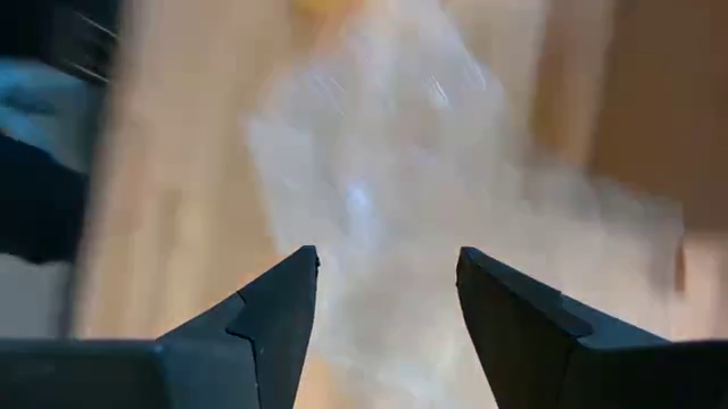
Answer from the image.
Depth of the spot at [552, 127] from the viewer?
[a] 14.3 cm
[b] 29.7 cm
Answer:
b
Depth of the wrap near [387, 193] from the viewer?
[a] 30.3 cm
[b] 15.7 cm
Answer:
a
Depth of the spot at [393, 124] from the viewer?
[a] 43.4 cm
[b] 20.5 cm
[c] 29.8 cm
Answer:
c
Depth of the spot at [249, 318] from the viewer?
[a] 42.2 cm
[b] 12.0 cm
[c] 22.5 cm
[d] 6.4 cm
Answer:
d
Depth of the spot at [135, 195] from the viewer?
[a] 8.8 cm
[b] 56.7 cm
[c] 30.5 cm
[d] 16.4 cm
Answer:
c
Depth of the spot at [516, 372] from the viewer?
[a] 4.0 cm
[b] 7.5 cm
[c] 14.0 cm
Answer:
b
